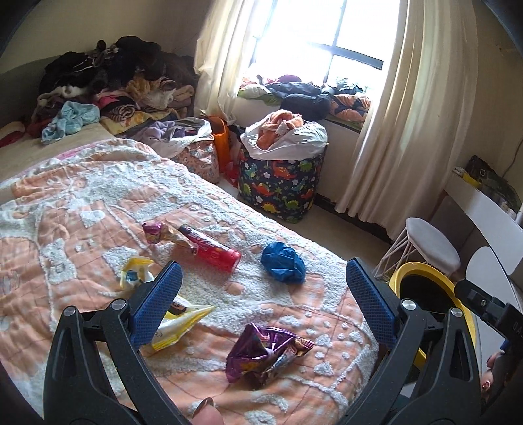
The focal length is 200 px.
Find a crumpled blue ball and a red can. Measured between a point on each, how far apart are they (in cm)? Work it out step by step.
Crumpled blue ball: at (282, 263), depth ≈ 26.1 cm
Red can: at (212, 250), depth ≈ 24.2 cm
Offset in the image plane ≈ 9.1 cm
Depth offset = 26.1 - 24.2 = 1.9 cm
Straight-line distance = √(offset in the image plane² + depth offset²) = √(9.1² + 1.9²) = 9.3 cm
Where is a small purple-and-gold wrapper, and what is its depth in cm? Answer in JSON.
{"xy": [163, 232], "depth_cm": 23.1}
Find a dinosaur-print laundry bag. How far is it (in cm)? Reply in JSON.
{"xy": [280, 182], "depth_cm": 108.4}
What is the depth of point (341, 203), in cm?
121.6
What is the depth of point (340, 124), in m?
1.187
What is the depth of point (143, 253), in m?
0.225
